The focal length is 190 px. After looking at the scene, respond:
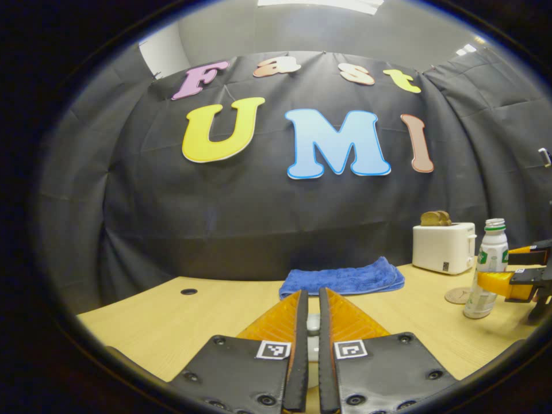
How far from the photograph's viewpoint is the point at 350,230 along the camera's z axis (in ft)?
1.828

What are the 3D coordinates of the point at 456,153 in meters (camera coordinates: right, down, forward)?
(0.840, -0.311, 0.517)

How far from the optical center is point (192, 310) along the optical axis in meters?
0.361

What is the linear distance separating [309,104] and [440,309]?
0.878m

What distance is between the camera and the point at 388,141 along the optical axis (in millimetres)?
579

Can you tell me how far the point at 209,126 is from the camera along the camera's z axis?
666mm

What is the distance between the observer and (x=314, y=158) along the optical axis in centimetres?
59.6

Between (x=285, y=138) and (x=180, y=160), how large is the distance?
1.392ft

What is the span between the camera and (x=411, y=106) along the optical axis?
598mm

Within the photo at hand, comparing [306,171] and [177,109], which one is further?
[177,109]

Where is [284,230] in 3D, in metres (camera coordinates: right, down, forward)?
(0.028, 0.087, 0.584)

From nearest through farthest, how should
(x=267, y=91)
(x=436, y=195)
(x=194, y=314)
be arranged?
1. (x=194, y=314)
2. (x=436, y=195)
3. (x=267, y=91)

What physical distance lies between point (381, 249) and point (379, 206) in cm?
17.4

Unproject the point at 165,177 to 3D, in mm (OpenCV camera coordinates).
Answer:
(-453, -132, 638)

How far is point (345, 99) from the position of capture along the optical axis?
2.067 feet

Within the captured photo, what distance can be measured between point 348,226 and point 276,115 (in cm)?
55.4

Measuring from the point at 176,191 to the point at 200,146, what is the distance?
21.4 cm

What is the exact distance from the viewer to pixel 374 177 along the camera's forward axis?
564 millimetres

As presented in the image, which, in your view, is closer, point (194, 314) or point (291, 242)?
point (194, 314)

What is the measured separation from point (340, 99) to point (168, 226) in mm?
915

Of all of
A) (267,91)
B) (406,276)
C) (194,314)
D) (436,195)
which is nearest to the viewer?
(194,314)

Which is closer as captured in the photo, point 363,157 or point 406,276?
point 406,276

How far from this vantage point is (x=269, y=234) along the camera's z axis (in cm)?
59.0
